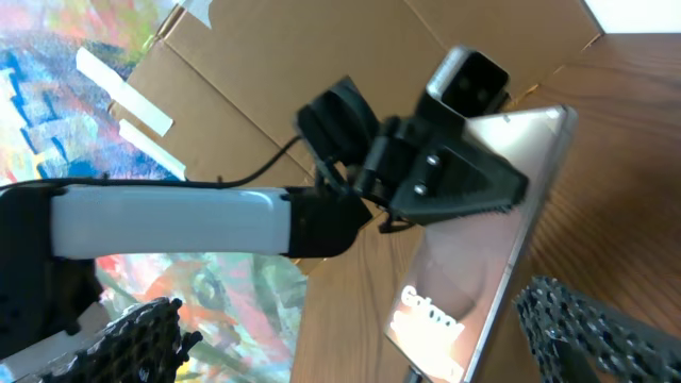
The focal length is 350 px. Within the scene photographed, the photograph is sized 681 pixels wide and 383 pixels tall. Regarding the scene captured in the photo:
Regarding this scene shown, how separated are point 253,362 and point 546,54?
109.8 cm

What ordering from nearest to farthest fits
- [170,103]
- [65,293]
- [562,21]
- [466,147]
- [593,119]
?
[466,147]
[65,293]
[593,119]
[562,21]
[170,103]

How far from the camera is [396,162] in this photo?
0.781ft

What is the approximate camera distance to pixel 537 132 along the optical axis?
17.4 cm

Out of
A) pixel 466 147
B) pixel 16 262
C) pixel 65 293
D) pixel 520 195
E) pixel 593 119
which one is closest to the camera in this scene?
pixel 520 195

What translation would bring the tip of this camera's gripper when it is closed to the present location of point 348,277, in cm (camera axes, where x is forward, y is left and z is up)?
(61.2, -2.3, -14.3)

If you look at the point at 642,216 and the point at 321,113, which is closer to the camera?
the point at 321,113

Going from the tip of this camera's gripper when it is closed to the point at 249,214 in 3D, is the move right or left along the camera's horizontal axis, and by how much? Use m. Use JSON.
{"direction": "left", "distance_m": 0.071}

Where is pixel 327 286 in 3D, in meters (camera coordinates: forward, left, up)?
(0.751, 0.022, -0.210)

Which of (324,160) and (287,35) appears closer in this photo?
(324,160)

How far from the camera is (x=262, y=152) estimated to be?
0.77 metres

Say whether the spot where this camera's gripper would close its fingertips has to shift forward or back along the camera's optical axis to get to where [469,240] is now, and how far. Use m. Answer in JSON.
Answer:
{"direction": "forward", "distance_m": 0.104}

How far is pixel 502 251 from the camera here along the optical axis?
0.580ft

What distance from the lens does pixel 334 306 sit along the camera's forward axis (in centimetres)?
66.9

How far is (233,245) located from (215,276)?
0.73 meters

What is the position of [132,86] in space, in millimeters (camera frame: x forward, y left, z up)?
(739, 442, 223)

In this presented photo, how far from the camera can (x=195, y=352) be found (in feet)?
3.48

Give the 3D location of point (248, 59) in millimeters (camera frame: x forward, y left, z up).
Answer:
(692, 178, 263)

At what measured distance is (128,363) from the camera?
0.08m

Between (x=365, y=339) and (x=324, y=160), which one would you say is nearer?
(x=324, y=160)

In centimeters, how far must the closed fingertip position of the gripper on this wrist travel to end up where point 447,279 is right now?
12.8

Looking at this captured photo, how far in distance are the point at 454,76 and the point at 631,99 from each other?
0.38 m

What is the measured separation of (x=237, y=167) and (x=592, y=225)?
664 mm

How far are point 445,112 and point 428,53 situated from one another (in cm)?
46.7

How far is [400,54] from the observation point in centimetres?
66.2

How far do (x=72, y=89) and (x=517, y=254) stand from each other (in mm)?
942

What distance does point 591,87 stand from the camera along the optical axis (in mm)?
534
